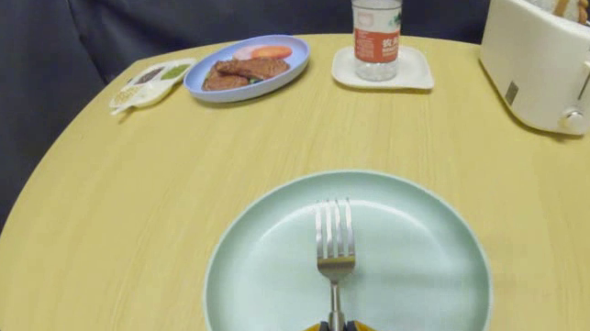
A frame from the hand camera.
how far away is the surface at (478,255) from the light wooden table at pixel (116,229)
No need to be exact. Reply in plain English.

It's about 34 cm.

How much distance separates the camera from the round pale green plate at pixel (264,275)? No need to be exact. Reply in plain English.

Estimated at 21 cm.

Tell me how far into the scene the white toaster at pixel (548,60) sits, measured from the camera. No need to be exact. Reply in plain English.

Around 20 cm.

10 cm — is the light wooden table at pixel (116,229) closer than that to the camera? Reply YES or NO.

NO

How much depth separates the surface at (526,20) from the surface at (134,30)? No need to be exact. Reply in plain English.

The gap is 46 cm.

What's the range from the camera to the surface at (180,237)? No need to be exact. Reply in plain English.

It's 25 cm away.

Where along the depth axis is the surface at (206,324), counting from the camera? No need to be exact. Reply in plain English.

Roughly 16 cm.

